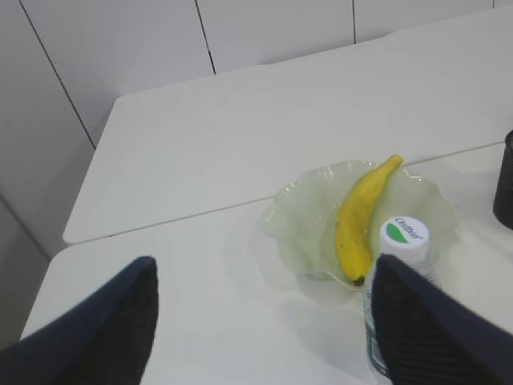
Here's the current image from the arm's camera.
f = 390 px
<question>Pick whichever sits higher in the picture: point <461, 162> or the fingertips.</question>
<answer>In the picture, point <461, 162> appears higher than the fingertips.</answer>
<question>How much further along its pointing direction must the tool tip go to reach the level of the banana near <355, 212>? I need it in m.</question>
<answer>Still 0.335 m.</answer>
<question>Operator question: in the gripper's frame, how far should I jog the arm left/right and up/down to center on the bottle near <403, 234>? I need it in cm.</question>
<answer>Aligning the claw with the bottle near <403, 234> in the gripper's frame takes 9.6 cm to the right and 5.8 cm down.</answer>
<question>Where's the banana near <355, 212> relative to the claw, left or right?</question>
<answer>Confirmed: right.</answer>
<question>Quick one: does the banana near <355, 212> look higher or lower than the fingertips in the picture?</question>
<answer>In the picture, the banana near <355, 212> appears higher than the fingertips.</answer>
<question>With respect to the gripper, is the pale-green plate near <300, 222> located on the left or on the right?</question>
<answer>From what I can see, right.</answer>
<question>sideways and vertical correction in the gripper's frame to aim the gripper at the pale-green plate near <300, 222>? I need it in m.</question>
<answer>Move the gripper 0.053 m to the right and 0.170 m down.</answer>
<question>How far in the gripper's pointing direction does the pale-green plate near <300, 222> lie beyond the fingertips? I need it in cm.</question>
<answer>Approx. 37.0 cm.</answer>
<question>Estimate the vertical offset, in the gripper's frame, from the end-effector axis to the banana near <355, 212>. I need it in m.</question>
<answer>The gripper's vertical error to the banana near <355, 212>, expressed in its own frame, is 0.138 m down.</answer>
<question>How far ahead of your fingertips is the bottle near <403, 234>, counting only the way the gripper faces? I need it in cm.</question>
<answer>I'd say 13.6 cm.</answer>
